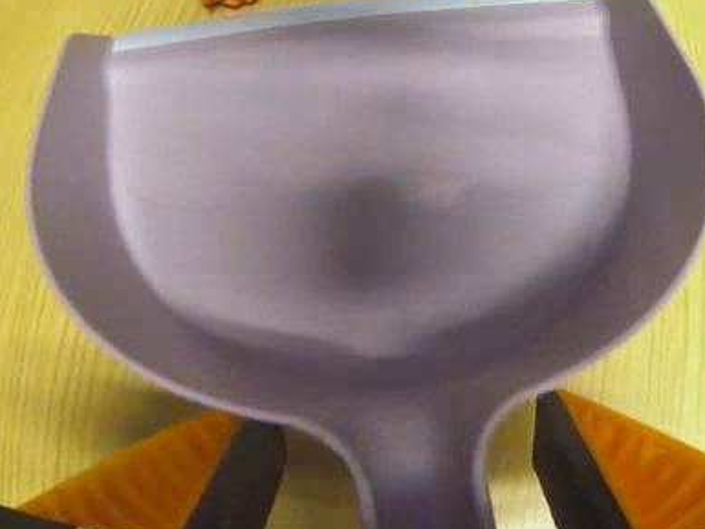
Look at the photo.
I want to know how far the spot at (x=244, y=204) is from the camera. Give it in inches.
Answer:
7.1 inches
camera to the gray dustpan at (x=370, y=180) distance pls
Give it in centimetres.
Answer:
17.7 centimetres
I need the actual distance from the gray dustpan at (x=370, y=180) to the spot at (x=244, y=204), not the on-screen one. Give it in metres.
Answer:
0.040 metres
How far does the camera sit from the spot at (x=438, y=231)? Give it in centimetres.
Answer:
17.3 centimetres
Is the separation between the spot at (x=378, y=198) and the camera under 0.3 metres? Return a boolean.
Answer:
true
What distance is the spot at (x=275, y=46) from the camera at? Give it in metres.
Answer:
0.179 metres
